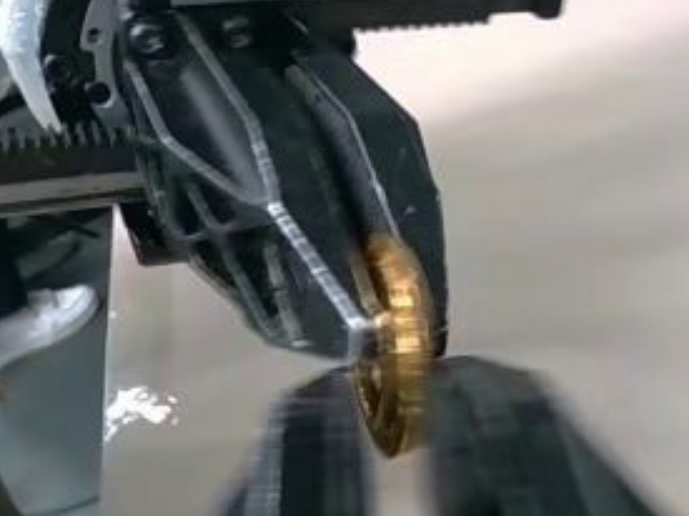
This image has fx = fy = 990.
Query: Kindly provide the distance between the surface at column 359, row 11 and the surface at column 341, row 459.
Result: 103 mm
Query: depth of the surface at column 341, row 459
Result: 77 mm
Query: How far does the surface at column 429, row 301 lie from the point of view of this shot?
Result: 101 mm
Query: Note to self: check how much farther the surface at column 181, row 339 is from the camera than the surface at column 359, row 11.
Result: 264 mm
Query: Now find how far the surface at column 139, row 53 is from the surface at column 379, row 236.
Result: 57 mm
